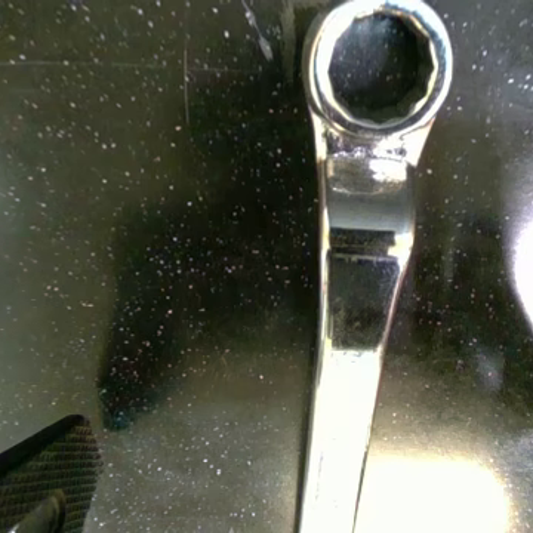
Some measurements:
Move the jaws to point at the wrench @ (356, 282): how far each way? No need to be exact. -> 1 centimeter to the right, 3 centimeters up
